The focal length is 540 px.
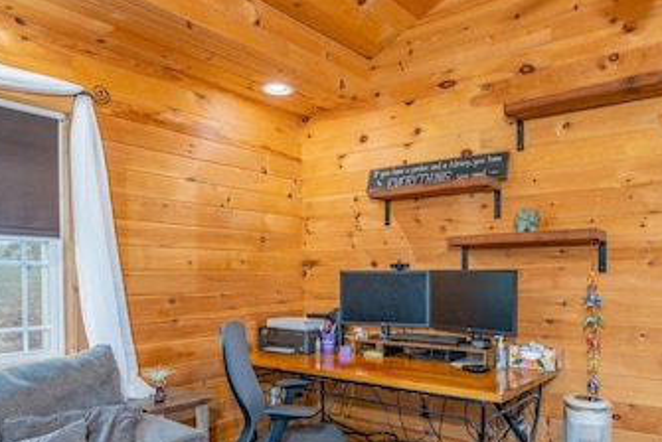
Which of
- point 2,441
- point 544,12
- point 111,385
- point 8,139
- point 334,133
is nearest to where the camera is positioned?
point 2,441

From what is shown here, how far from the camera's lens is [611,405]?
102 inches

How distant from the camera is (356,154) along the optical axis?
3.81 metres

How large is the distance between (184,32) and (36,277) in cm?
144

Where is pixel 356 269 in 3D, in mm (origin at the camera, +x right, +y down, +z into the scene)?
(179, 349, 3700)

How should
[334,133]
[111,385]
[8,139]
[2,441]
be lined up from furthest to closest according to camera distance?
1. [334,133]
2. [8,139]
3. [111,385]
4. [2,441]

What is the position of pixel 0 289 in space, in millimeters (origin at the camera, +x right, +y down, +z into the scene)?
(-1599, 341, 2591)

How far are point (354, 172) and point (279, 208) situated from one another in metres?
0.60

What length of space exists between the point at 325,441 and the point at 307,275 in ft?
5.44

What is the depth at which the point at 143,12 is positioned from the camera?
2528 mm

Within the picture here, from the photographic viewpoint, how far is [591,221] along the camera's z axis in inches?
110

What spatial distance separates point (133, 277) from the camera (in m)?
2.96

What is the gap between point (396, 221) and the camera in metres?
3.56

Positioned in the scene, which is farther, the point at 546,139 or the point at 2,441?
the point at 546,139

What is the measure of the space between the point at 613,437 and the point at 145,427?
88.8 inches

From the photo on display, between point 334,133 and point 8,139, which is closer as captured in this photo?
point 8,139

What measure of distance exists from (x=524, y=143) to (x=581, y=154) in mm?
318

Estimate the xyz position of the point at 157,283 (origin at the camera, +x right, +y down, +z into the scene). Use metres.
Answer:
(-1.00, 0.37, 3.07)

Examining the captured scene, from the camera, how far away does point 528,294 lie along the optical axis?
294 centimetres

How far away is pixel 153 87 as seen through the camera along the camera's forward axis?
3.17m

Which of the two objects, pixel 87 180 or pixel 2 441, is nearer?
pixel 2 441

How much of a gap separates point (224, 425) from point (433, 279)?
5.26ft

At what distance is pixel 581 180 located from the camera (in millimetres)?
2855
